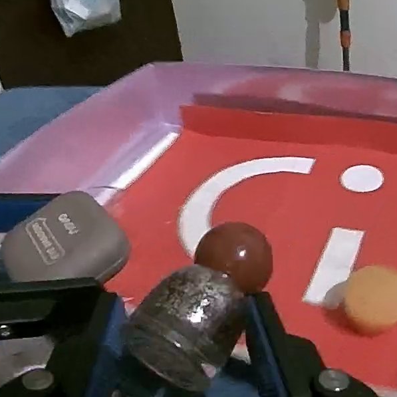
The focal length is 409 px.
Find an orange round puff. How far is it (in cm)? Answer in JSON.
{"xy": [379, 298], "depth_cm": 18.1}
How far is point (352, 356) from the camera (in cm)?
17.8
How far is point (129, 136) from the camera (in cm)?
38.4
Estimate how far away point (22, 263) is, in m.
0.15
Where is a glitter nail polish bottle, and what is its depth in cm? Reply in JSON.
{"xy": [189, 324], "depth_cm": 10.6}
